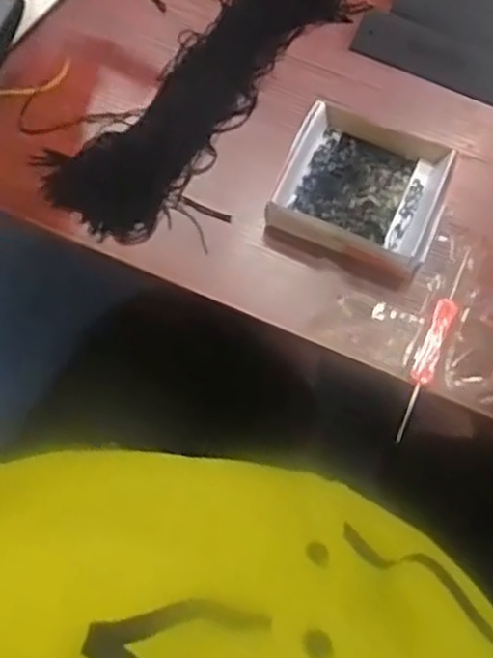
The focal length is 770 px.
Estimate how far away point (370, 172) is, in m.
0.54
